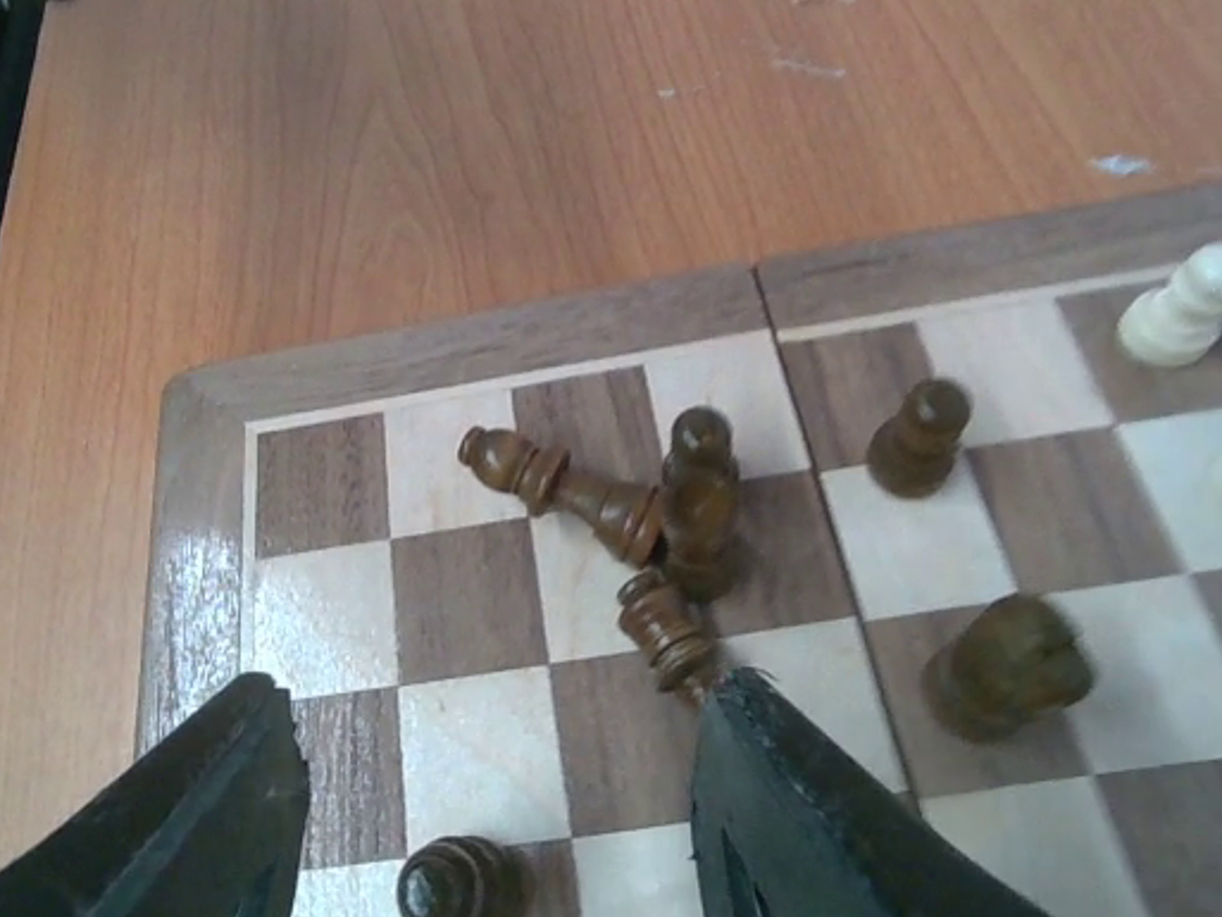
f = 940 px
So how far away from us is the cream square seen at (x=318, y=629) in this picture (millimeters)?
191 millimeters.
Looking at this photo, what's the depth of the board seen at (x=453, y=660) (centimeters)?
18.3 centimeters.
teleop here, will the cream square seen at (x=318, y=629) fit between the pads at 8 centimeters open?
Yes.
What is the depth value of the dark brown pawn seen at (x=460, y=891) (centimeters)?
14.4 centimeters.
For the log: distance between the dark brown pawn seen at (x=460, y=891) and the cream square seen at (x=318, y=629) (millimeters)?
63 millimeters.
